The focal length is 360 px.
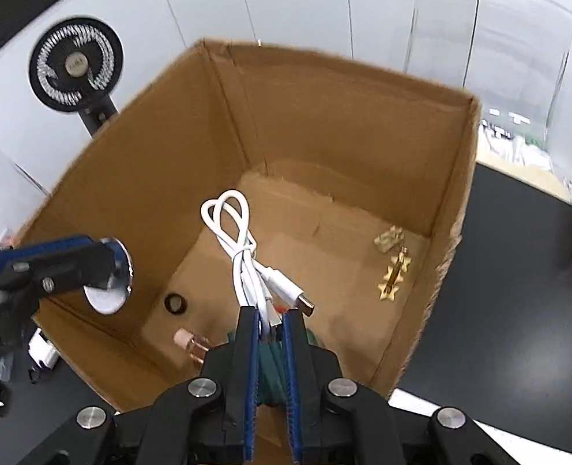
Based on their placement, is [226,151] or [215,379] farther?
[226,151]

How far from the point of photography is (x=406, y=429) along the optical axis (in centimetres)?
7.0

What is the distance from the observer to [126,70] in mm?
1333

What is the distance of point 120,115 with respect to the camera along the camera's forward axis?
275mm

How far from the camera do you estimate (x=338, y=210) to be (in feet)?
1.42

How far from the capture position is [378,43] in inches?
43.17

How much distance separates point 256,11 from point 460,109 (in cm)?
125.3

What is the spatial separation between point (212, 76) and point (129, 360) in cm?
30.3

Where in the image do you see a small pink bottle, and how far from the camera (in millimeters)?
(192, 344), 364 millimeters

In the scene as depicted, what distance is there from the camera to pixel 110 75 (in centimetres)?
69.9

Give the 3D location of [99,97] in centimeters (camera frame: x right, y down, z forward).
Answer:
(-43.2, -31.6, 70.4)

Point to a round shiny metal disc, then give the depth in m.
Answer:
(107, 300), 0.159 m

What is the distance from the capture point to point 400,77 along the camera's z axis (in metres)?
0.25

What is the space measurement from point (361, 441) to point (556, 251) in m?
0.46

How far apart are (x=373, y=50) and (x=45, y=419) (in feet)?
4.45

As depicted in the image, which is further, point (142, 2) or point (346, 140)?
point (142, 2)

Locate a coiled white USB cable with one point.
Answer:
[249, 261]

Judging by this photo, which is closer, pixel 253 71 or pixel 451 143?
pixel 451 143

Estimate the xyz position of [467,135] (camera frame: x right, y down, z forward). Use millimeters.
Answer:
(135, -71, 233)

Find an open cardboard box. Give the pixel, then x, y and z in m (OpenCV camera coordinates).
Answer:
(322, 116), at (0.037, -0.116, 0.344)

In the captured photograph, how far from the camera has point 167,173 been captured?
354 mm

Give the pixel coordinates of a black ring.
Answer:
(176, 304)
